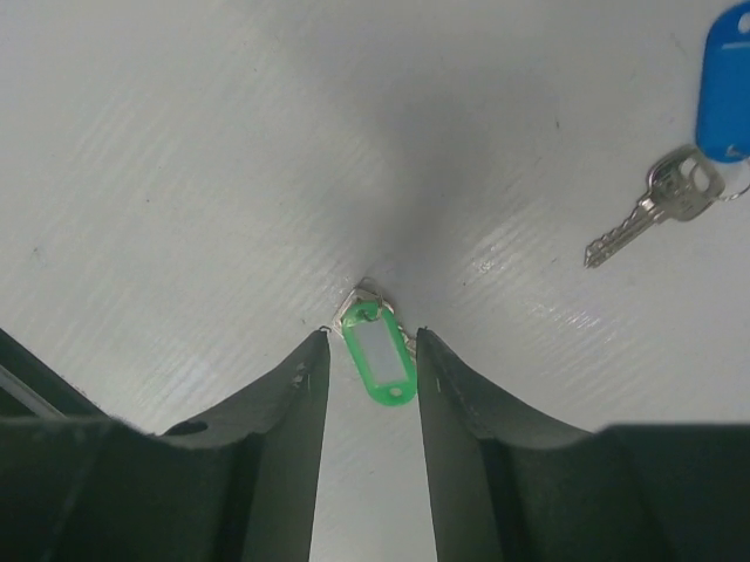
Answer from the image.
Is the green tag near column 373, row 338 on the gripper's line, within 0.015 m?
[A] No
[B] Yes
A
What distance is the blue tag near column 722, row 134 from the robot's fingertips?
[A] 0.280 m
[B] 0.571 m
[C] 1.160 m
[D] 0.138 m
D
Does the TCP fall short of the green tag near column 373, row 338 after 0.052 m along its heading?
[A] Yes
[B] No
B
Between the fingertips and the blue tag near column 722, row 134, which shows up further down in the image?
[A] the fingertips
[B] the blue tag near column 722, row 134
A
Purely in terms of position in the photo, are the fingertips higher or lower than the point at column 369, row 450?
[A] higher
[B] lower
A
